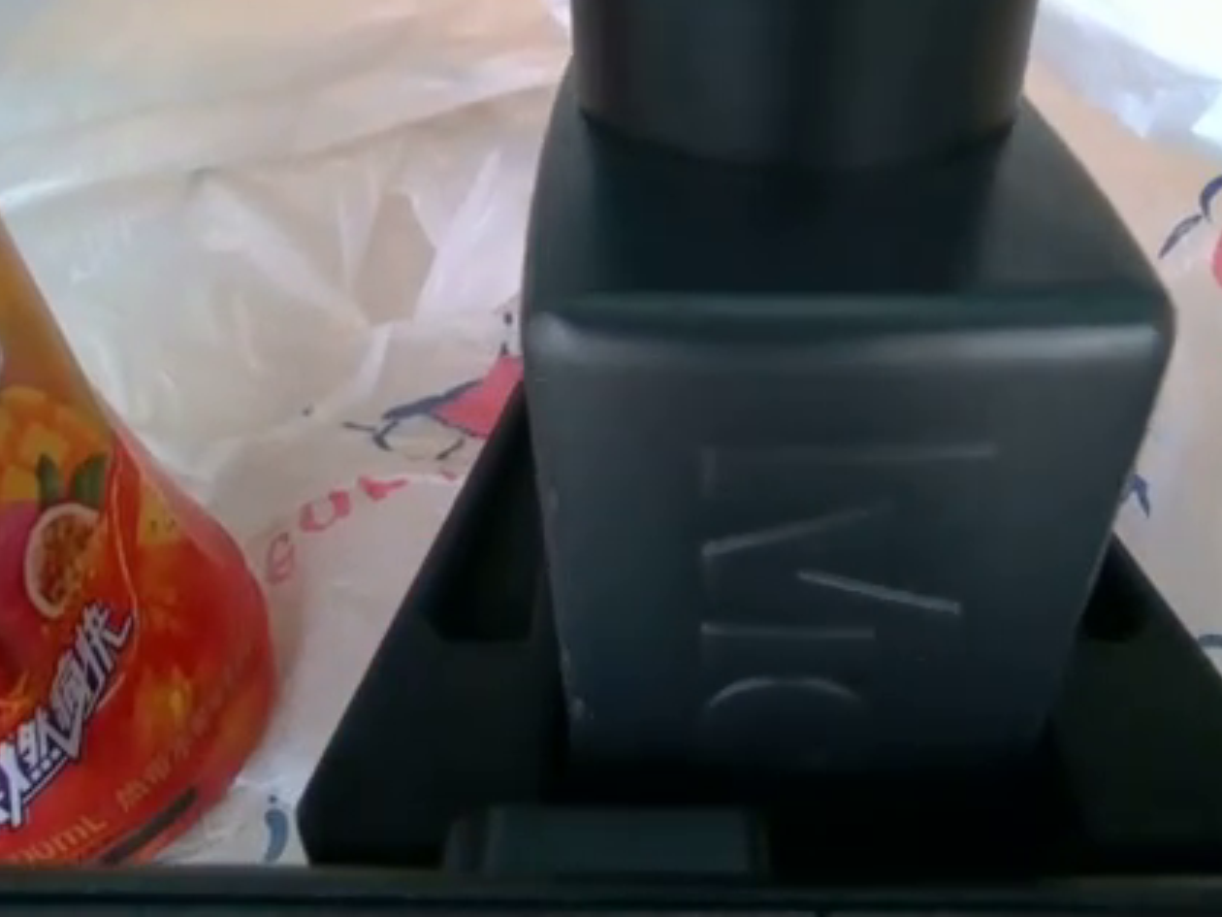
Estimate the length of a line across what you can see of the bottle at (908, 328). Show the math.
Physical span ≈ 3.5 cm
Edges: (525, 328), (1171, 328)
Apparent span = 1171 − 525 = 646 px
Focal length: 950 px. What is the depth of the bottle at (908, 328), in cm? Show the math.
Distance = focal length × physical span ÷ apparent span = 950 × 3.5 ÷ 646 = 5.1 cm
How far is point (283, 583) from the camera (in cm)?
16.8
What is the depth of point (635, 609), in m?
0.06
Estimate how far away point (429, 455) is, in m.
0.20
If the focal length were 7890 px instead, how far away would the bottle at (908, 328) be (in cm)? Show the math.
Distance = focal length × physical span ÷ apparent span = 7890 × 3.5 ÷ 646 = 42.7 cm
